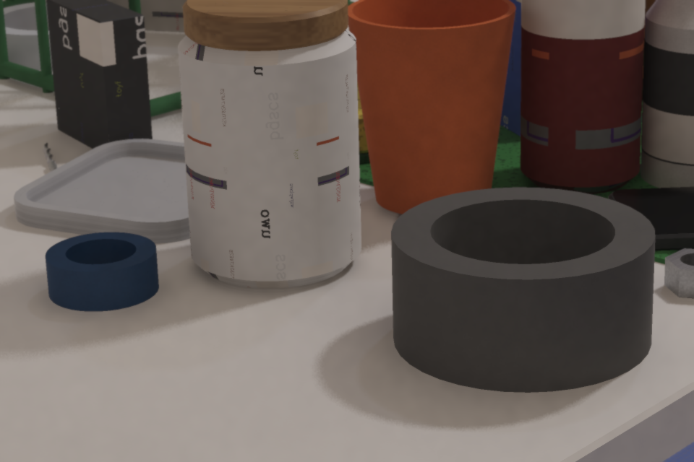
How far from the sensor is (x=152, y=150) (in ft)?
3.221

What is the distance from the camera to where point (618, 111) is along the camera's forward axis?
0.888 m

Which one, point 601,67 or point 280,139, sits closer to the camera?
point 280,139

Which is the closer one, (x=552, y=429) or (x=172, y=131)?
(x=552, y=429)

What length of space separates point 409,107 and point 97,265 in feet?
0.571

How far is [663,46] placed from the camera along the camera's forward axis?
88.6 centimetres

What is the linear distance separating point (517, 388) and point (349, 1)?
0.636 m

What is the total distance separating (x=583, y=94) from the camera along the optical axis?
881 mm

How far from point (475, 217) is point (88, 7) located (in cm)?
32.8

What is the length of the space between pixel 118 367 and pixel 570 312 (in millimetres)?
188

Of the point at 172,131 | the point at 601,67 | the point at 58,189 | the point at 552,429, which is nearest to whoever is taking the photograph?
the point at 552,429

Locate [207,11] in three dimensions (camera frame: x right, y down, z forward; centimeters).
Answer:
(-6.1, -9.6, 77.2)

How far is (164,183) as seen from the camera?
0.939 metres

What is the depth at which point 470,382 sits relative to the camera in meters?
0.702

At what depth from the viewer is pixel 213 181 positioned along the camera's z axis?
2.592ft

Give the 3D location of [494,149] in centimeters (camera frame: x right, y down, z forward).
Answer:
(7.4, -4.1, 88.6)

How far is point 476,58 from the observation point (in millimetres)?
848
